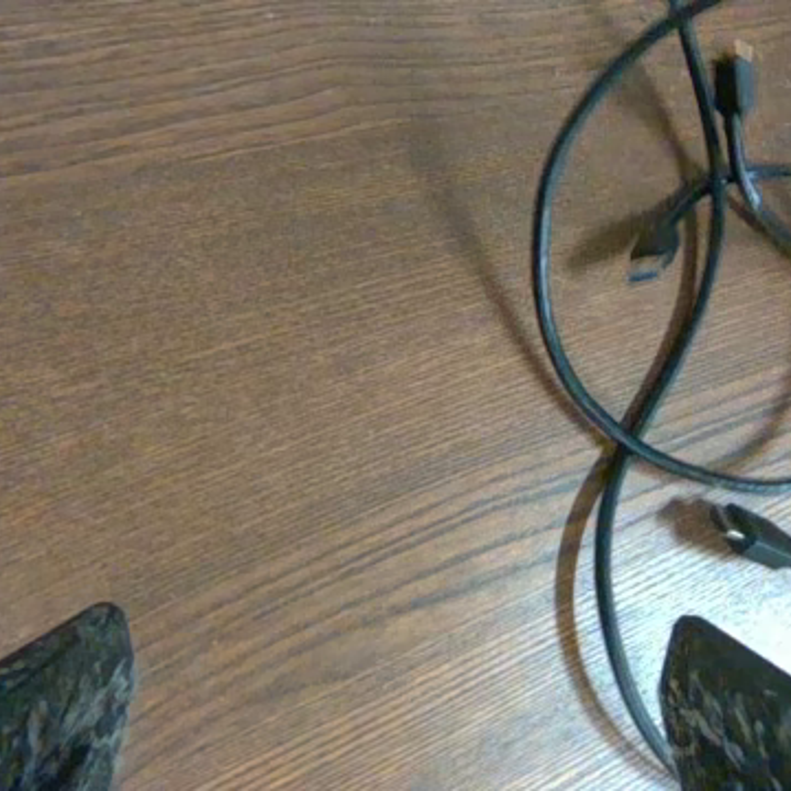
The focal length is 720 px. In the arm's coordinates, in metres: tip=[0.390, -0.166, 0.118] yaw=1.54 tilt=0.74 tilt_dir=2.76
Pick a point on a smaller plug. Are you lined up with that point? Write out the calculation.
Smaller plug: pixel (754, 537)
Where the gripper would land if lowered straight down: (276, 599)
Gap right in the image ≈ 0.177 m
Gap up in the image ≈ 0.022 m
Image right, in the arm's axes = (cos(yaw), sin(yaw)) = (cos(1.54), sin(1.54)) = (0.031, 1.000)
Image up, in the arm's axes = (-sin(yaw), cos(yaw)) = (-1.000, 0.031)
Move = gap right * image right + gap up * image up = 0.177 * (0.031, 1.000) + 0.022 * (-1.000, 0.031) = (-0.017, 0.178) m
Target = tip + move = (0.390, -0.166) + (-0.017, 0.178) = (0.373, 0.012) m
Length of the move = sqrt((-0.017)^2 + 0.178^2) = 0.179 m
Lined up (within 0.02 m)? 0.179 >= 0.02, so no
